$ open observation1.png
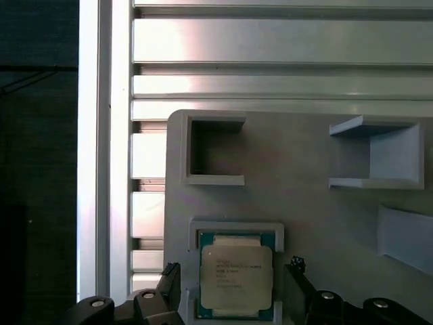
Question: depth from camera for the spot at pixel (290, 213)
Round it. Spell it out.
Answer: eighteen centimetres

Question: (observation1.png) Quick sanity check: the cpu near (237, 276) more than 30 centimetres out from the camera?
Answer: no

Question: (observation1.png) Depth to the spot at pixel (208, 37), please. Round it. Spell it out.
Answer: eighteen centimetres

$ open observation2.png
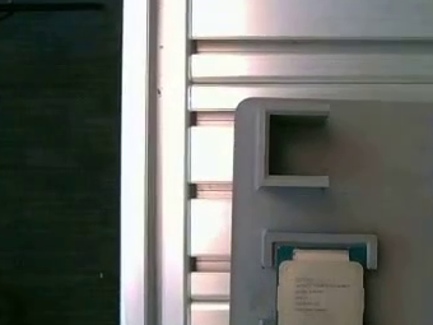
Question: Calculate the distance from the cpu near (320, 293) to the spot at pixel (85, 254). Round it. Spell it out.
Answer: ninety-eight centimetres

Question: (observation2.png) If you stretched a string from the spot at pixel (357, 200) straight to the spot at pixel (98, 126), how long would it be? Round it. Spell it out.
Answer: ninety-seven centimetres

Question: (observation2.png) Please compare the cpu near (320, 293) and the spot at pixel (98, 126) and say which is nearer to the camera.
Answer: the cpu near (320, 293)

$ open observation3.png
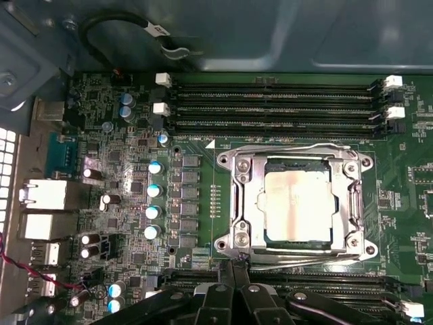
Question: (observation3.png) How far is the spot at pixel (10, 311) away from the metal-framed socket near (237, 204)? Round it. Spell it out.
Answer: fourteen centimetres

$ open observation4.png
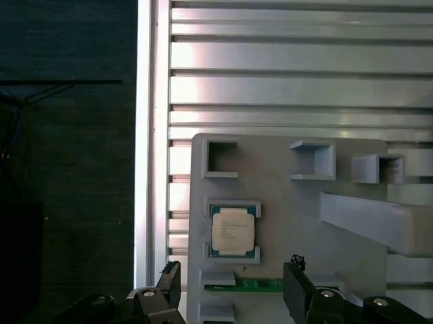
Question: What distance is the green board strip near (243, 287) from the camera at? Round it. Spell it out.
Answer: twenty-seven centimetres

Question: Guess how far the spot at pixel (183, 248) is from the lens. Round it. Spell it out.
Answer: twenty-nine centimetres

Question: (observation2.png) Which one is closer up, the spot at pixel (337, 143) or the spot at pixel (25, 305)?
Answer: the spot at pixel (337, 143)

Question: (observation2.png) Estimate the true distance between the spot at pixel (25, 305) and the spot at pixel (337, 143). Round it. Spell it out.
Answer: one hundred seven centimetres

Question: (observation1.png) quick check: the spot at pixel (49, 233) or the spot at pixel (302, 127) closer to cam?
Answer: the spot at pixel (302, 127)

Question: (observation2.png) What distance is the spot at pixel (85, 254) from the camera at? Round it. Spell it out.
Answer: one hundred fifteen centimetres

